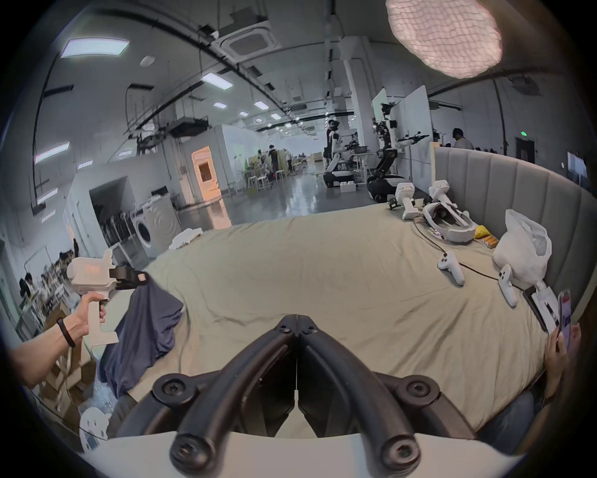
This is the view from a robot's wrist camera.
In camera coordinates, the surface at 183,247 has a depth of 42 in.
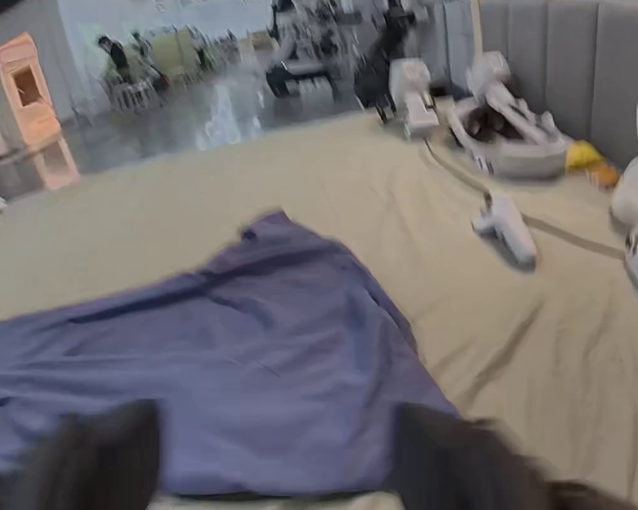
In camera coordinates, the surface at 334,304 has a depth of 16 in.
